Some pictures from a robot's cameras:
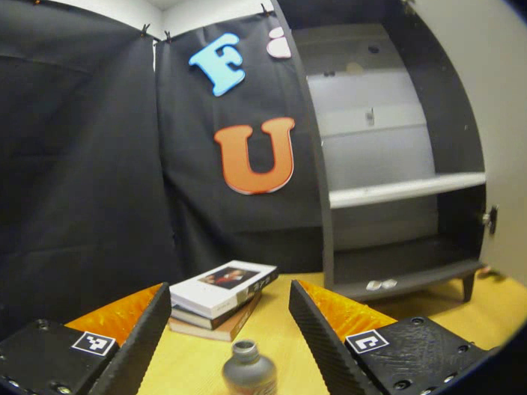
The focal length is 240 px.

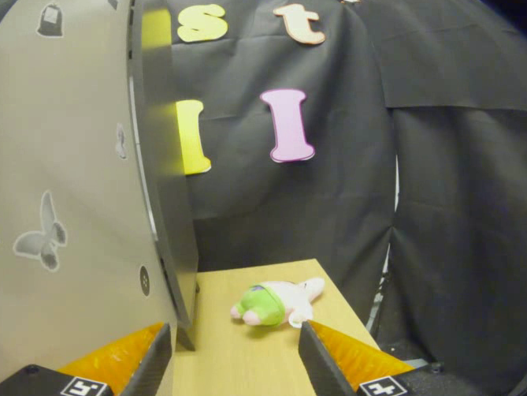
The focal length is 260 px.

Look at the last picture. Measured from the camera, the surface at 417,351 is 753 mm away.
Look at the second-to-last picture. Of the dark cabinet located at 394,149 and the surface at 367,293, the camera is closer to the surface at 367,293.
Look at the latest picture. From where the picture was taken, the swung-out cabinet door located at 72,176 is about 154 mm away.
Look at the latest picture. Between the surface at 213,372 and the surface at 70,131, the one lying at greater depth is the surface at 213,372.
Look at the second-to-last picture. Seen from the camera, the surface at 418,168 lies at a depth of 560 mm.
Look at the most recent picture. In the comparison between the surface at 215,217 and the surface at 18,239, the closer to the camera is the surface at 18,239.
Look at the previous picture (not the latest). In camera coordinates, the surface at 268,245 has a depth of 848 mm.
